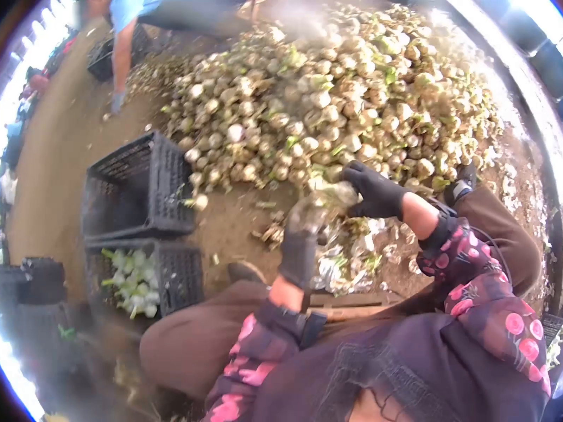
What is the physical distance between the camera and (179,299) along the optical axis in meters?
0.563

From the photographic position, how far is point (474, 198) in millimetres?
422

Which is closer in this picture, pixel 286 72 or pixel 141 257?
pixel 286 72

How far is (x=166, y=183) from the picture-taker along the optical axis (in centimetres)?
59.3

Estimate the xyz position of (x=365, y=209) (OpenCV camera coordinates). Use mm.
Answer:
(141, -4, 350)

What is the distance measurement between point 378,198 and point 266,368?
1.052 ft

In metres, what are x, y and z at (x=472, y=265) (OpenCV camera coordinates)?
(0.296, 0.083, 0.231)

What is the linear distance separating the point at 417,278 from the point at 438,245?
0.419m

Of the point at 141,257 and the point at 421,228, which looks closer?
the point at 421,228

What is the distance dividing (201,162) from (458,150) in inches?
35.83

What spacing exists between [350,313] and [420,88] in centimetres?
69.9

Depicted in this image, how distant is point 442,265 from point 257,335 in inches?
12.35

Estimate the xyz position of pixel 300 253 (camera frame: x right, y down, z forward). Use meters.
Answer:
(0.029, 0.064, 0.326)

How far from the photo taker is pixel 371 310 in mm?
461

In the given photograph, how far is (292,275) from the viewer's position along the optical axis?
1.058 feet

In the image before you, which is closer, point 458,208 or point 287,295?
point 287,295

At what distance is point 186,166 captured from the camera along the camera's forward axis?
2.321ft

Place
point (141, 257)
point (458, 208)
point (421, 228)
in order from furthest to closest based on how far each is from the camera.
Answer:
point (141, 257), point (458, 208), point (421, 228)

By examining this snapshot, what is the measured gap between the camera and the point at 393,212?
1.084 ft

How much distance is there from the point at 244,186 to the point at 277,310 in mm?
476

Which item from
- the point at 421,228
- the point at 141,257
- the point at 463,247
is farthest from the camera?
the point at 141,257

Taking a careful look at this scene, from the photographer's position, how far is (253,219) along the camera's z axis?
0.690 m

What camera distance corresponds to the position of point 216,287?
0.697 metres
